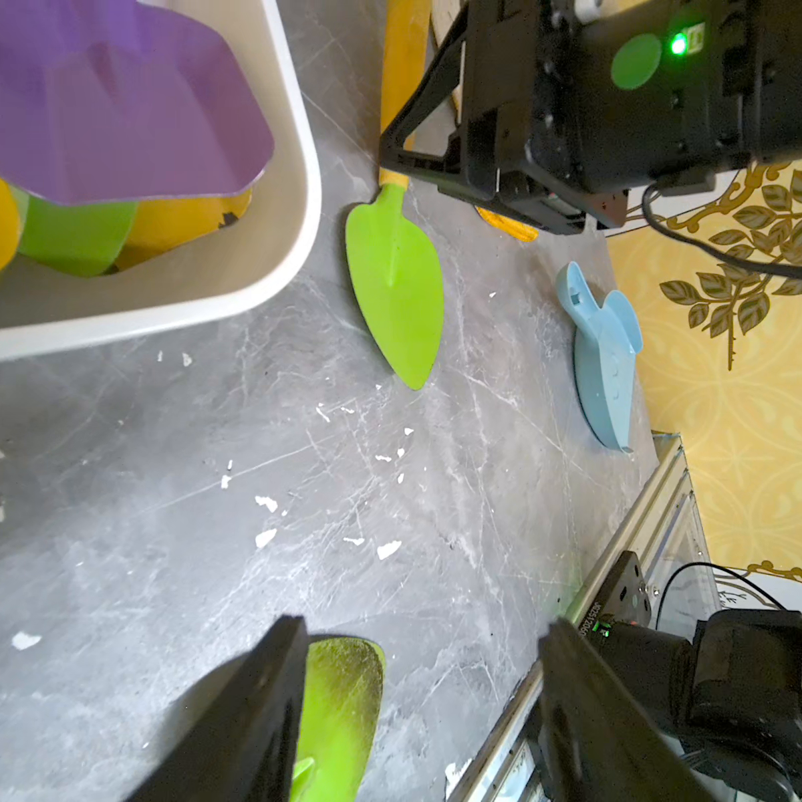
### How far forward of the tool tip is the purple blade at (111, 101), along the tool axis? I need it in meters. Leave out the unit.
0.093

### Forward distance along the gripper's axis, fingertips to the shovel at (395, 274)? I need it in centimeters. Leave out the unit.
20.2

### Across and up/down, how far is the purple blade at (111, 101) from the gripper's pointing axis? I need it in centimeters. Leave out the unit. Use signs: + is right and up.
(-9.0, 9.9)

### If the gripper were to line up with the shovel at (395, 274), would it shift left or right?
left

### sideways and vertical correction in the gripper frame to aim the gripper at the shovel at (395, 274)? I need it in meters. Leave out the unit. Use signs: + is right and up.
(-0.010, 0.025)

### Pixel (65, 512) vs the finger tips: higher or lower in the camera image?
higher

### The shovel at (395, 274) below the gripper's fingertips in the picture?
no

